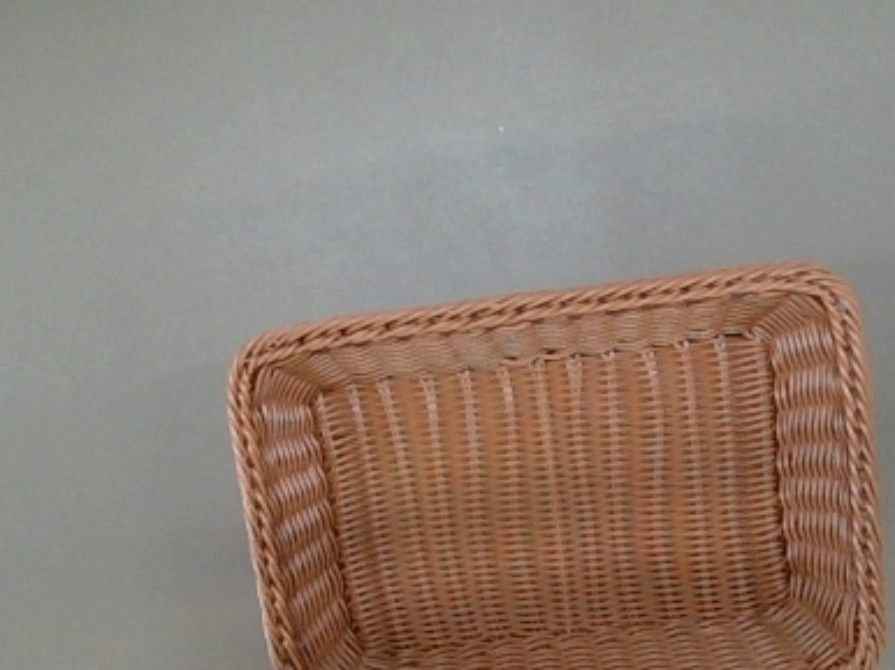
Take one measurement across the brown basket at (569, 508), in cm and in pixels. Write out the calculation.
Real span ~ 34.2 cm
Edges: (253, 546), (872, 474)
Span in pixels = sqrt((872 - 253)**2 + (546 - 474)**2) = 623 px
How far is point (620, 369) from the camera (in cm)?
54.6
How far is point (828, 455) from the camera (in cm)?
50.9
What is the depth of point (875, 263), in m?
0.533
